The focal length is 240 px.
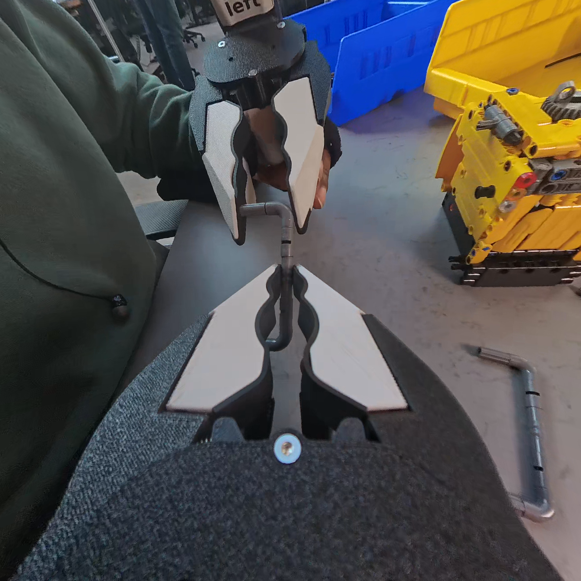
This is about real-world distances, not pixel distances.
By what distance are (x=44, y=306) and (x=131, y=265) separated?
2.92 inches

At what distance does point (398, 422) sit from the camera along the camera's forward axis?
0.060m

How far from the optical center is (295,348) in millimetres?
194

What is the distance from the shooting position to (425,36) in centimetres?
35.4

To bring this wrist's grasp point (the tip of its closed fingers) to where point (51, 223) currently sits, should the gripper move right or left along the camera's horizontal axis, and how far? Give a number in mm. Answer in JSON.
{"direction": "left", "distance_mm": 166}

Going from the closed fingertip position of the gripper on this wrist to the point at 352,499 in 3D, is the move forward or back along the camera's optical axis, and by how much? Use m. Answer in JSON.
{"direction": "back", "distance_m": 0.108}

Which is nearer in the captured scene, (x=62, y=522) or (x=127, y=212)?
(x=62, y=522)

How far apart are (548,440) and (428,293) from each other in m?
0.109

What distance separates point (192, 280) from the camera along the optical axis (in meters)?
0.253

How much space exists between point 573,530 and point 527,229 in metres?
0.161

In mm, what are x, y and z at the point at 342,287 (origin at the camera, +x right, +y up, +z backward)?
(46, 3, -219)

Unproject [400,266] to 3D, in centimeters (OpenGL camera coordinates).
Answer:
(10.0, 2.2, -22.1)

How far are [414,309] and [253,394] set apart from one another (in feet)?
0.558

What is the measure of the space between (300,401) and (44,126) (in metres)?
0.277

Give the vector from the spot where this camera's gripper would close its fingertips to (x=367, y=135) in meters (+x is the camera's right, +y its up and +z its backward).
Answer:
(0.113, 0.214, -0.207)

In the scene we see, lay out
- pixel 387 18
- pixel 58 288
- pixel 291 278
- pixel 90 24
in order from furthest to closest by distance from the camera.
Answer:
pixel 90 24, pixel 387 18, pixel 58 288, pixel 291 278

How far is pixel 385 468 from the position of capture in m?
0.049

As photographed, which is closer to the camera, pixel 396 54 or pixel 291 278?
pixel 291 278

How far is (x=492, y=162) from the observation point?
0.491 feet

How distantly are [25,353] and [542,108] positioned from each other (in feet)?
1.132

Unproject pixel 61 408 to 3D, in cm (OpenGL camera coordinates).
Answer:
(-15.4, -7.9, -16.4)

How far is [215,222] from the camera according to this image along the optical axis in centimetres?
30.1

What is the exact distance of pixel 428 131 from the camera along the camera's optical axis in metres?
0.339

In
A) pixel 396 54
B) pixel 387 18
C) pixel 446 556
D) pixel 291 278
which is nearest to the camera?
pixel 446 556

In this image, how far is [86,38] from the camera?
251 millimetres

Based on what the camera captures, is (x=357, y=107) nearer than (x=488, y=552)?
No

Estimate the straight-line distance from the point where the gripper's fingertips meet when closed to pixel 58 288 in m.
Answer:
0.158
